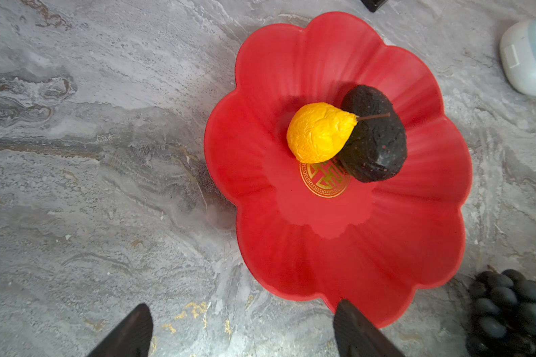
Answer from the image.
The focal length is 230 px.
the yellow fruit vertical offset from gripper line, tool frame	Up: 4.3 centimetres.
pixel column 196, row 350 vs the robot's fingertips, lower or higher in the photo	Lower.
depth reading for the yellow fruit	18.9 centimetres.
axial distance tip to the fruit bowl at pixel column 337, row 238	11.9 centimetres.
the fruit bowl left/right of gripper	Right.
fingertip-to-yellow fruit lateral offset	Right: 6.8 centimetres.
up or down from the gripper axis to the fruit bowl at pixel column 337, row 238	Down.
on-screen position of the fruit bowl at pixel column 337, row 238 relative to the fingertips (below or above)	Above.
